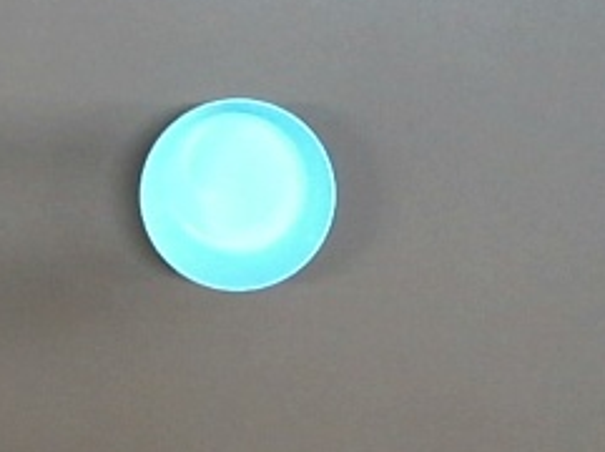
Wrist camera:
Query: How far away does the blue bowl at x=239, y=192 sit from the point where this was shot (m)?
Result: Approximately 0.632 meters.
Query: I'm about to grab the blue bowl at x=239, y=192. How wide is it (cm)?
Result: Approximately 12.2 centimeters.
